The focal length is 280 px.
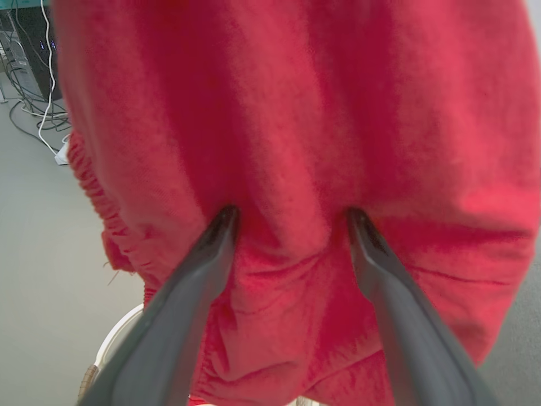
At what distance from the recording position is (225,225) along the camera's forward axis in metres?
0.089

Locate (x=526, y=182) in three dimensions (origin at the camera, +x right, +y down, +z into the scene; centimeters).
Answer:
(8.0, -0.6, 7.7)

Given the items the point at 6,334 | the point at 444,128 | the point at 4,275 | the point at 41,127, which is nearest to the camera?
the point at 444,128

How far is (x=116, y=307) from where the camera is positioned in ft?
2.046

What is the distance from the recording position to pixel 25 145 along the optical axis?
3.989ft

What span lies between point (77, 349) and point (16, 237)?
0.448 meters

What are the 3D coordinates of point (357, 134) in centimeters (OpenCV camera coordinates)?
(2.6, -2.1, 8.1)

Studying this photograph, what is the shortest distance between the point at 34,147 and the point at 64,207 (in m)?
0.532

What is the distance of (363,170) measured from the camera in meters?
0.086

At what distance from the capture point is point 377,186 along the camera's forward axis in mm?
86

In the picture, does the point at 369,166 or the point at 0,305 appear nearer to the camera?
the point at 369,166

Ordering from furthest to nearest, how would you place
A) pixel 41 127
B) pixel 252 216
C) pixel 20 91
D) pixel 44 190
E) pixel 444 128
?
pixel 20 91
pixel 41 127
pixel 44 190
pixel 252 216
pixel 444 128

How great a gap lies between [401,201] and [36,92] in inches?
78.65

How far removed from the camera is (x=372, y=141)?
8.0 centimetres

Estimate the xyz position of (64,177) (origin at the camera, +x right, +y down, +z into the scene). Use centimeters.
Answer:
(-73.5, -9.2, 102.2)

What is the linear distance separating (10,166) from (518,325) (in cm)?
153.1

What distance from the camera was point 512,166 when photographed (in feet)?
0.249

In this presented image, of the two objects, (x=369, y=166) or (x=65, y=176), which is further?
(x=65, y=176)

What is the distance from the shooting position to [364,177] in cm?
8.7

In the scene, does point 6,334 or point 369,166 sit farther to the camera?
point 6,334

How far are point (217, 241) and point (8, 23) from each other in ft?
5.839

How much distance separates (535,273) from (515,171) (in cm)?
35.3

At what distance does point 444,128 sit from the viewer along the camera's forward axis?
6.9 cm
